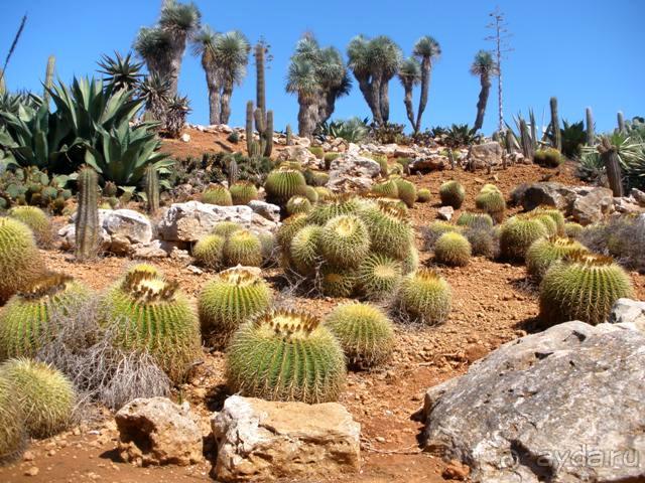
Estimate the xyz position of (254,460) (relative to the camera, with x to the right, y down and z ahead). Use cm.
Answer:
(-34, 111, 323)

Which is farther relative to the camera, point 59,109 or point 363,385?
point 59,109

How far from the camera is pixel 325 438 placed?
3.33 meters

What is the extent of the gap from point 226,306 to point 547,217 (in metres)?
6.30

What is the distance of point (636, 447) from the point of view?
9.83ft

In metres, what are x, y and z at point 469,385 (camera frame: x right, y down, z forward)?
(0.91, 0.90, 3.96)

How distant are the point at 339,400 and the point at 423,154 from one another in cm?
1824

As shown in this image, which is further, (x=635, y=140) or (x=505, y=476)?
(x=635, y=140)

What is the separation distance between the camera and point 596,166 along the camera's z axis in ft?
54.2

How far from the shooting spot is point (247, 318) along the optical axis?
17.3ft

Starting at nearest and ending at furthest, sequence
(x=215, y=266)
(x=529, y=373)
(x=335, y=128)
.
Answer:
1. (x=529, y=373)
2. (x=215, y=266)
3. (x=335, y=128)

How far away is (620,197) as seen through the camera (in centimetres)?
1365

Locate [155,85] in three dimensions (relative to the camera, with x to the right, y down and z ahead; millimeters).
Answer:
(-5740, -5393, 21906)

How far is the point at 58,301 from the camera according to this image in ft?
14.3

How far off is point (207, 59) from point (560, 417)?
3588 cm

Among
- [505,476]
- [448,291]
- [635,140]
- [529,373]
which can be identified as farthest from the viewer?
[635,140]

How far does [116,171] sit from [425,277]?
25.7ft

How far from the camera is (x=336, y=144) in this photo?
26.9 metres

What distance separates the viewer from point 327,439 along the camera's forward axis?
333 centimetres

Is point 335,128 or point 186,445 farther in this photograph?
point 335,128

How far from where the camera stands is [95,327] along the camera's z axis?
4250mm

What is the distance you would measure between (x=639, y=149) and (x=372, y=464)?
15090 mm

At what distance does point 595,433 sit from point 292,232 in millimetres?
4730
